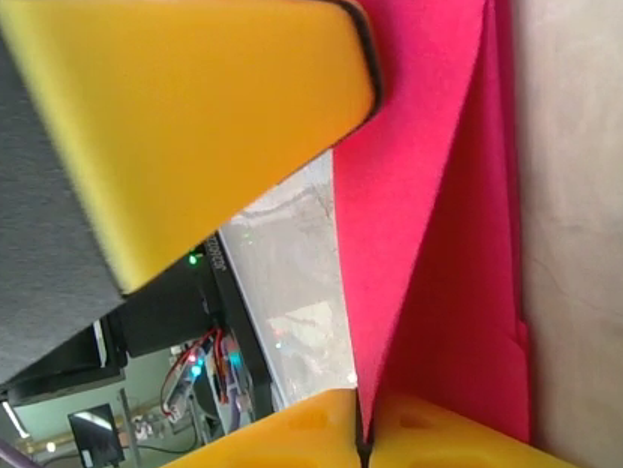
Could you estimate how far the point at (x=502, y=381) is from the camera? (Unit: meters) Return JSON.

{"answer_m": 0.076}

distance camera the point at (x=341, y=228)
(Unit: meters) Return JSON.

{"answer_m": 0.097}

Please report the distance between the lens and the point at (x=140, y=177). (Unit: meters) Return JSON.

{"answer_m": 0.067}

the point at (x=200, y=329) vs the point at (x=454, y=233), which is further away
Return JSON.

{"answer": "point at (x=200, y=329)"}

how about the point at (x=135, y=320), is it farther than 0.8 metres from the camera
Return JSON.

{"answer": false}

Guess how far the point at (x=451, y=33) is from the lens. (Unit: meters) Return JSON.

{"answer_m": 0.064}

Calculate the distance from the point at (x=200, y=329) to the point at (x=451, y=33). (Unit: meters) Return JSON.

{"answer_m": 0.329}

